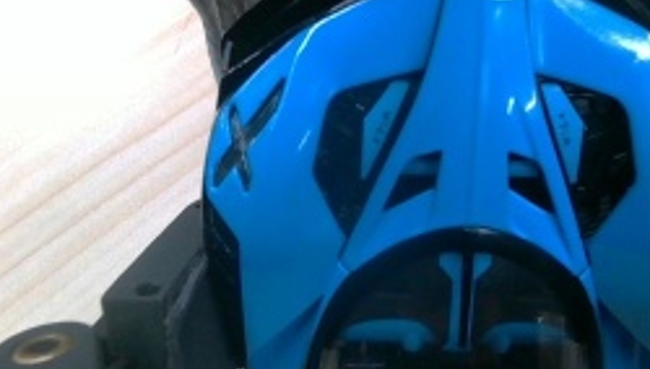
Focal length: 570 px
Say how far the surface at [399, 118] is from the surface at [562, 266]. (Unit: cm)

It's about 2.5 centimeters.

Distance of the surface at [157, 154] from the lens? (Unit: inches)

Estimated at 8.9 inches.

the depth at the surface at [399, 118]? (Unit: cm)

Maybe 6.0 centimeters.

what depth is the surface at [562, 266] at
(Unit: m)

It's roughly 0.061 meters from the lens.

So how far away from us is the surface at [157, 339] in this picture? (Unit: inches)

I'd say 2.7 inches.

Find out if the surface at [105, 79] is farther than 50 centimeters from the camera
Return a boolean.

False

